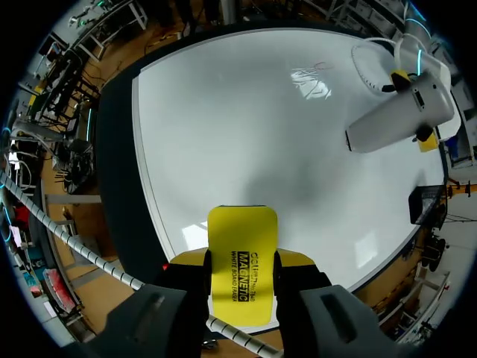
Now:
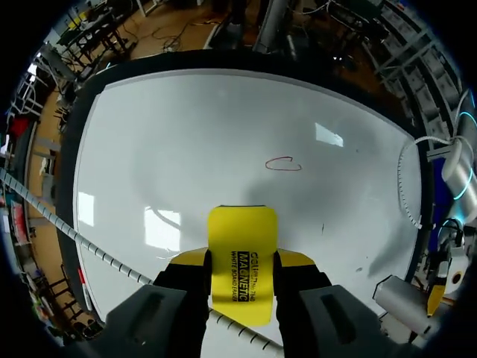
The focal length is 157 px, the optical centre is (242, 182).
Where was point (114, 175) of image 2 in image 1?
[203, 106]
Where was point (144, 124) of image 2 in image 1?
[215, 66]
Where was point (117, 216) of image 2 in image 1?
[222, 136]
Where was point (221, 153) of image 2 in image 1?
[287, 66]
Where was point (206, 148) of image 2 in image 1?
[276, 65]
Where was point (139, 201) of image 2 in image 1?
[244, 110]
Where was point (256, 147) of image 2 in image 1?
[304, 60]
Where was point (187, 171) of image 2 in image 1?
[273, 79]
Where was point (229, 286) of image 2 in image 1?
moved
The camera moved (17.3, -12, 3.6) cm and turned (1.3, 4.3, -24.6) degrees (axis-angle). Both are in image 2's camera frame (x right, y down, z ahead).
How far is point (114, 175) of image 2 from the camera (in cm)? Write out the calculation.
Same point in image 1: (203, 106)
Lens distortion: too large to triangulate
Depth ≈ 18.2 cm
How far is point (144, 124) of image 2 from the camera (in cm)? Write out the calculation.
Same point in image 1: (215, 66)
Lens distortion: too large to triangulate
Depth ≈ 19.2 cm
